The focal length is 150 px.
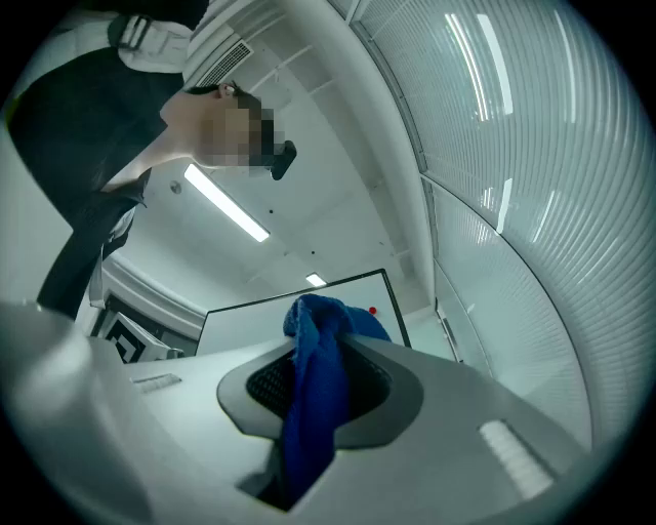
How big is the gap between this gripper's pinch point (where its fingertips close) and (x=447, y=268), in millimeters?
1796

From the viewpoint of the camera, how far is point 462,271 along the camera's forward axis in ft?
3.407

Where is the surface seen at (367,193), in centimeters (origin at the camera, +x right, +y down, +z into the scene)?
(63.9, -99.1, 216.3)

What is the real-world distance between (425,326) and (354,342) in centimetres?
352.0

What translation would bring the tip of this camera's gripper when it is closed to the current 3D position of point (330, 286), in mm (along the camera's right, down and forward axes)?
(36, 71, 614)

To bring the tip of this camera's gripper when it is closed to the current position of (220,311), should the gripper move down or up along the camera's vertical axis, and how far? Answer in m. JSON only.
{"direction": "down", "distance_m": 0.298}

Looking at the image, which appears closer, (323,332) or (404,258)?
(323,332)

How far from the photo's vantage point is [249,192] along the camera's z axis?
2.011 meters

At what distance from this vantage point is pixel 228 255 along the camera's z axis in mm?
2610

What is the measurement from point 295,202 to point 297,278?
162.9cm

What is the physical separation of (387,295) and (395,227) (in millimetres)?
2356

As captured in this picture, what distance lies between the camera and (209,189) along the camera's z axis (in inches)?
53.05

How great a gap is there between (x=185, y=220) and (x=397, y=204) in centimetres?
339.2

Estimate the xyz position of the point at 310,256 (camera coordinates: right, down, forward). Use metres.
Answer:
(-0.273, -0.061, 2.946)

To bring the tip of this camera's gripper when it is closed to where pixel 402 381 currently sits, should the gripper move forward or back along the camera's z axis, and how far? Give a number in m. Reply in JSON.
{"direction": "back", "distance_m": 0.054}

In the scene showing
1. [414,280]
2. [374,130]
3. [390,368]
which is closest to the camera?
[390,368]

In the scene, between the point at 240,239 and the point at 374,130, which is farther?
the point at 240,239

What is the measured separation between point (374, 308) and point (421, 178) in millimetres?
1087

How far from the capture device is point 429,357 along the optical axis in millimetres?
63

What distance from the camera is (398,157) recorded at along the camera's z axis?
1.236 metres

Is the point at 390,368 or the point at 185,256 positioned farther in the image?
the point at 185,256

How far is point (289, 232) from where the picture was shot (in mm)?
2544

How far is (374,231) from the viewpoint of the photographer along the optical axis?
2.628 m

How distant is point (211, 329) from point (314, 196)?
78.55 inches

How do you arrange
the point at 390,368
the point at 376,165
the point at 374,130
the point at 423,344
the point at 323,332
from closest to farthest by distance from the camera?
the point at 390,368 → the point at 323,332 → the point at 374,130 → the point at 376,165 → the point at 423,344

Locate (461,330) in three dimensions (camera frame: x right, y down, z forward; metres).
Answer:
(1.684, 0.867, 1.445)

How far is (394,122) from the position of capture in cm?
91.0
